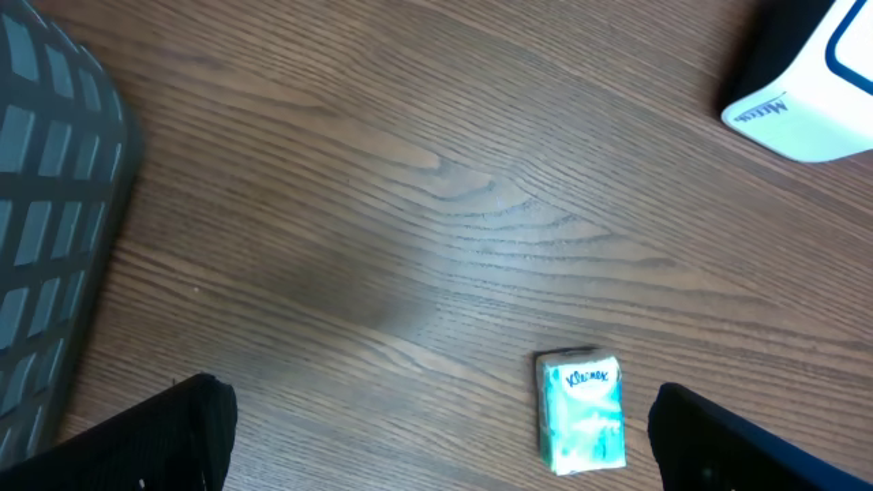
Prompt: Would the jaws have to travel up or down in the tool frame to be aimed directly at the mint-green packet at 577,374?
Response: down

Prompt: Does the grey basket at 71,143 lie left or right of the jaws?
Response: left

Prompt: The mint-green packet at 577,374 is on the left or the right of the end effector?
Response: right

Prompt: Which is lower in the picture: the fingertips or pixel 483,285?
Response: the fingertips

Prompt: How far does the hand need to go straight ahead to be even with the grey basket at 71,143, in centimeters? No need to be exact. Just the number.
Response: 11

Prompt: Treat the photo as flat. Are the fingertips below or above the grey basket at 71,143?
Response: below

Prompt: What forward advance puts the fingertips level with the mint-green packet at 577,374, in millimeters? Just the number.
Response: 149

